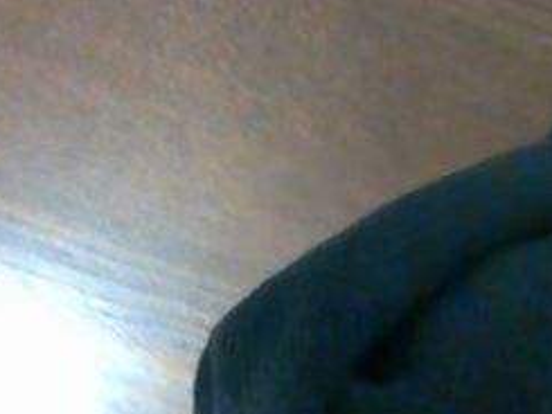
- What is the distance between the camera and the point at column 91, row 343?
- 348 millimeters
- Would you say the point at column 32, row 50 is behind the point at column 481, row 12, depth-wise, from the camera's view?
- Yes
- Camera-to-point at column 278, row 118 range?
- 310 millimeters
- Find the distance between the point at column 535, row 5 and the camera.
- 270 millimeters
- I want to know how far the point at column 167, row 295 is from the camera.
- 332 millimeters
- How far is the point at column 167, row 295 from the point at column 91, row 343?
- 47 millimeters
